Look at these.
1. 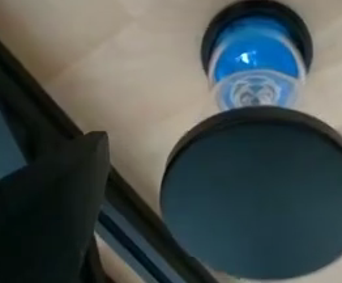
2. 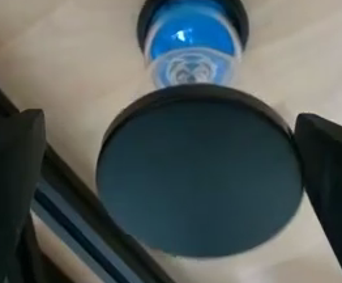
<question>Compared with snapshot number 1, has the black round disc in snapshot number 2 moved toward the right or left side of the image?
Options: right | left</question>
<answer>left</answer>
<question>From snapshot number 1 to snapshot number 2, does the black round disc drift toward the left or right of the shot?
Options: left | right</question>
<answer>left</answer>
